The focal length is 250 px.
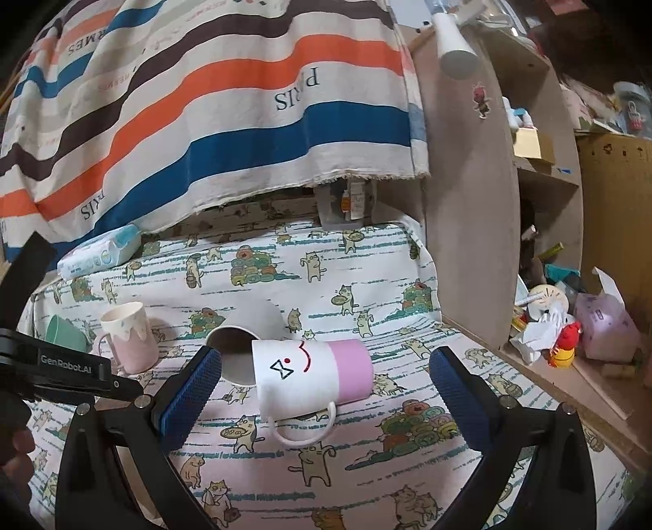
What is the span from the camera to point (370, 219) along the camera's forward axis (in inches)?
17.09

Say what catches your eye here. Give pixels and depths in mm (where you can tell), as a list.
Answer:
- striped cloth (211, 101): 286 mm
- wipes pack (100, 257)
- pink-and-cream mug (126, 342): 260 mm
- green cup (62, 334)
- grey cup (245, 338)

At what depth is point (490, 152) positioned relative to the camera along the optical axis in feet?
0.760

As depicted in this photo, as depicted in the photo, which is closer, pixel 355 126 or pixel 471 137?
pixel 471 137

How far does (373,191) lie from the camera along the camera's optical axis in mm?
434

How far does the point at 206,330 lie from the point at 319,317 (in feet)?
0.673

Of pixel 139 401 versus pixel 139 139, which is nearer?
pixel 139 401

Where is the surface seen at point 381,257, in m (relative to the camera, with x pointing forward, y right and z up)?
(0.423, 0.095, 0.030)

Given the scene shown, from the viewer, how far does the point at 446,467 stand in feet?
0.444

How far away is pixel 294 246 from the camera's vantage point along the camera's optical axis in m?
0.392

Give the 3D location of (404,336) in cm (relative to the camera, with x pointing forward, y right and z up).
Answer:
(36.4, 12.1, -9.5)

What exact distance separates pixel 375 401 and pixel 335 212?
0.925 feet

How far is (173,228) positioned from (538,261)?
76.3 centimetres

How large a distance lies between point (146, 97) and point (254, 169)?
0.296 m

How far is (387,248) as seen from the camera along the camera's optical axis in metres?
0.422

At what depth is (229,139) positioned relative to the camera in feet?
1.034

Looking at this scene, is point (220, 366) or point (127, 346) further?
point (127, 346)

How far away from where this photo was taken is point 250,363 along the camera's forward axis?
300 mm
